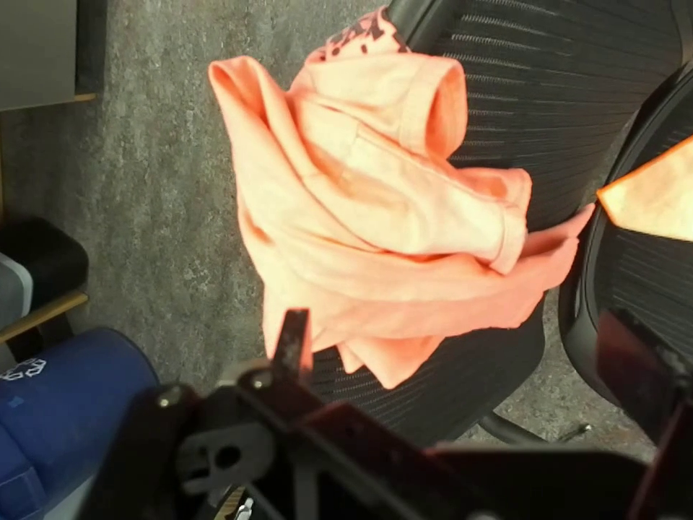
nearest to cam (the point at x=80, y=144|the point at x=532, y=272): The point at x=532, y=272
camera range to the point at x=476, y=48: 0.277 m
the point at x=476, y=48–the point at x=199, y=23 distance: 1.340 m
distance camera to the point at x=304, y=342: 0.136 m
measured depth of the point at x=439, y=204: 0.262 m
